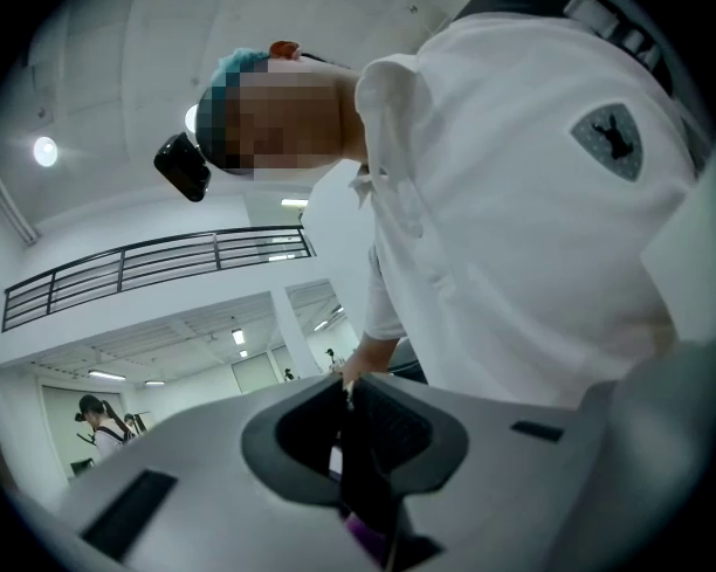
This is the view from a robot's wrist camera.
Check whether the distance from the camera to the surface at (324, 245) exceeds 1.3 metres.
yes
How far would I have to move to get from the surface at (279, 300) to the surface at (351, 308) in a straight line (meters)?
approximately 1.03 metres
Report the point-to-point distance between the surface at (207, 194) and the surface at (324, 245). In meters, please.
approximately 2.67 metres
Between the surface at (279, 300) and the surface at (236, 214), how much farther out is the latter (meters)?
approximately 0.44 metres
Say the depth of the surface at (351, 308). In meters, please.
approximately 2.54 metres
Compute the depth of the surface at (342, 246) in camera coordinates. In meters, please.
approximately 2.43 metres
